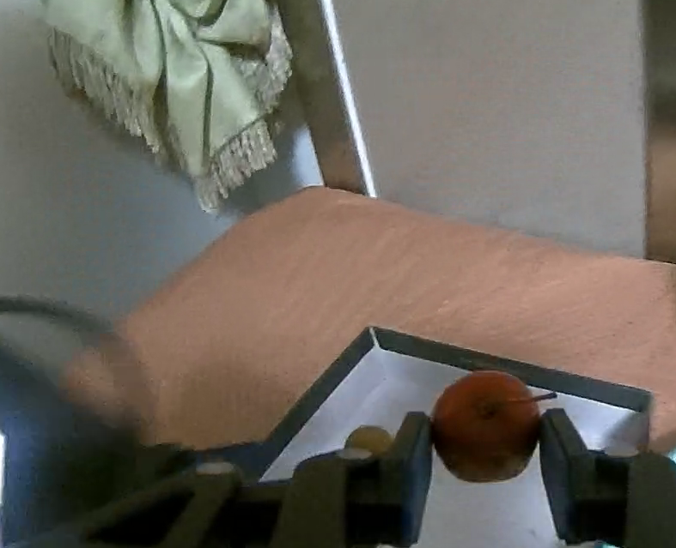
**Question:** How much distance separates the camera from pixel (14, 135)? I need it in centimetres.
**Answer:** approximately 57.9 centimetres

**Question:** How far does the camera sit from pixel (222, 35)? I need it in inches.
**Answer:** approximately 21.5 inches

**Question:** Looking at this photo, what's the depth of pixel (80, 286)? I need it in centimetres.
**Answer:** approximately 68.8 centimetres

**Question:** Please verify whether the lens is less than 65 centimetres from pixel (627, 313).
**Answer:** yes

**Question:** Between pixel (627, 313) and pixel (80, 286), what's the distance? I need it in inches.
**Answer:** approximately 22.5 inches

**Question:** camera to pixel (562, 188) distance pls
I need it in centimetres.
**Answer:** approximately 49.8 centimetres

